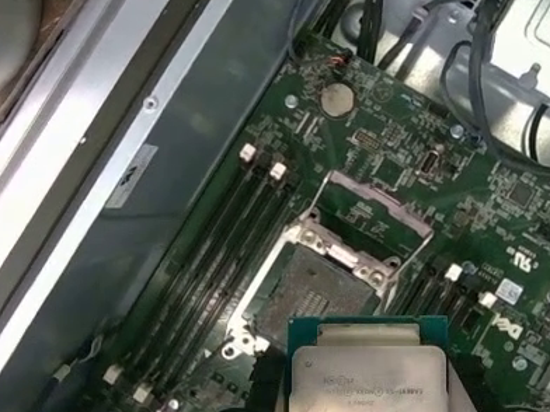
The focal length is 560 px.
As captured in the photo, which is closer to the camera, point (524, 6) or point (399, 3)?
point (524, 6)

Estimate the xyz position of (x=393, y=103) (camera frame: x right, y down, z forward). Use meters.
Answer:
(0.071, -0.062, 0.326)

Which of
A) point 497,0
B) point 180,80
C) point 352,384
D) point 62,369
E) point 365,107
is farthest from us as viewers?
point 365,107

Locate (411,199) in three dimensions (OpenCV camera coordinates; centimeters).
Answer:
(8.1, -0.4, 32.5)

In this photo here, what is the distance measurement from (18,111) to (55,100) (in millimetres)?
25

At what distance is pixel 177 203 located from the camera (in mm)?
312

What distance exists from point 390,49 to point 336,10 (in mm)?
43

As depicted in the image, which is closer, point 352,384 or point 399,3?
point 352,384

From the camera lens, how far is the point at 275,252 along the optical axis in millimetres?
333

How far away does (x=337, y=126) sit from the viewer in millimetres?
330

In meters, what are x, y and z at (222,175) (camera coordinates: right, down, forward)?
(-0.031, -0.018, 0.337)

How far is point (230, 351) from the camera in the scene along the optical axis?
338mm

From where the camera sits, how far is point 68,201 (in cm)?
19.3

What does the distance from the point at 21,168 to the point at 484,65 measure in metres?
0.30

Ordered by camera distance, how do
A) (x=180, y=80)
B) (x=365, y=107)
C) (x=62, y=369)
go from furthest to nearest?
(x=365, y=107) > (x=62, y=369) > (x=180, y=80)

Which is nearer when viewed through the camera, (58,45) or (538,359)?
(538,359)

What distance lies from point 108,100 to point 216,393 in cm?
20.3

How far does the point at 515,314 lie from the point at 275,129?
17.9 cm

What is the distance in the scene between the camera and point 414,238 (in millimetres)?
325

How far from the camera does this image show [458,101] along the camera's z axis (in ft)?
1.09

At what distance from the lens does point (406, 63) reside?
13.32 inches

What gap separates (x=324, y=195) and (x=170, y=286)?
10.6cm

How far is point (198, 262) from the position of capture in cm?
34.0
